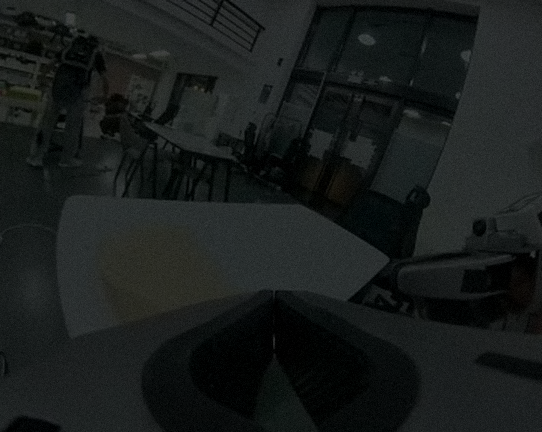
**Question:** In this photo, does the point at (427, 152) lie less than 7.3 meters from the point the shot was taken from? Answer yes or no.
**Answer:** Yes.

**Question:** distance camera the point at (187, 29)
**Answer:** 3.56 meters.

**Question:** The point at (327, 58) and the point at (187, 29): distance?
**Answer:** 3.13 meters.

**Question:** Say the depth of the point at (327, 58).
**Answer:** 4.32 meters.

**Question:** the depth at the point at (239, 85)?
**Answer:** 5.40 meters.

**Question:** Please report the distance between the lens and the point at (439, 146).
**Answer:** 3.20 meters.

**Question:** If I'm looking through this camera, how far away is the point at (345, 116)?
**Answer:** 4.10 meters.

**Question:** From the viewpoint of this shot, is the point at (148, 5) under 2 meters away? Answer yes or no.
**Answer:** No.

